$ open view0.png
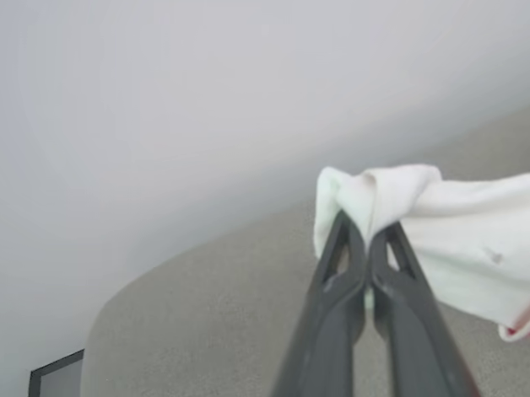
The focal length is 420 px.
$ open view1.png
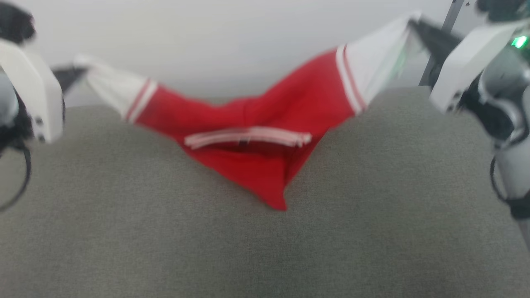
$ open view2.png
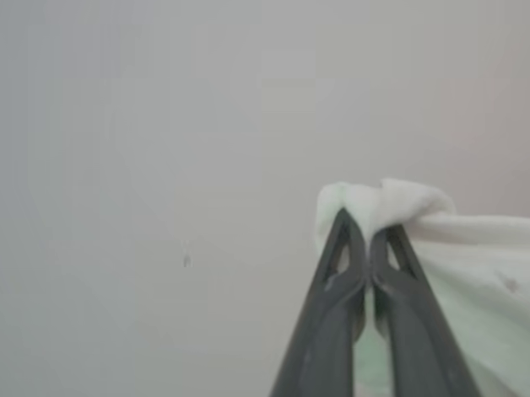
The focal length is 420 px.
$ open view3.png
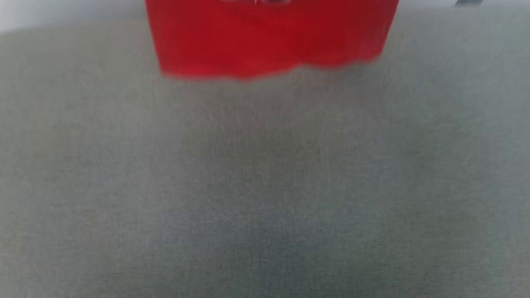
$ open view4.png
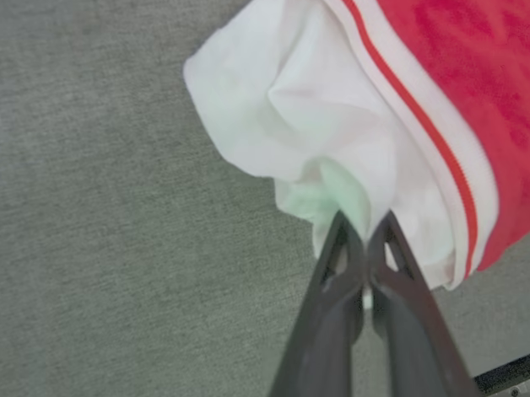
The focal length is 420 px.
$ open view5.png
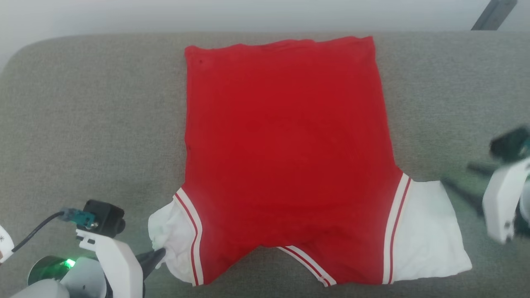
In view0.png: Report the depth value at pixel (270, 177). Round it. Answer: Its depth is about 0.66 meters.
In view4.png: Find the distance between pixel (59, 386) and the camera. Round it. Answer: The camera is 0.18 meters from pixel (59, 386).
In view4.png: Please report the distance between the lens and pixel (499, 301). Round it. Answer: About 0.18 meters.
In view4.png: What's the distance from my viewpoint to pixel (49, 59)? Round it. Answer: Close to 0.16 meters.
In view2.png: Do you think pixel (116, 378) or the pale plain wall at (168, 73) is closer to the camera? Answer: The pale plain wall at (168, 73) is closer.
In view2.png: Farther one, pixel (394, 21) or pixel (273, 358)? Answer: It's pixel (273, 358).
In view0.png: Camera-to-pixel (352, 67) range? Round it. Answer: Roughly 0.53 meters from the viewpoint.
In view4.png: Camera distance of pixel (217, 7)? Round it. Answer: It's about 0.16 meters away.
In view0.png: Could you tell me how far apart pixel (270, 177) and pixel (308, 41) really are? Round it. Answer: 0.23 meters or so.
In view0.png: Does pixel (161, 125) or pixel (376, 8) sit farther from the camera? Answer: My answer is pixel (161, 125).
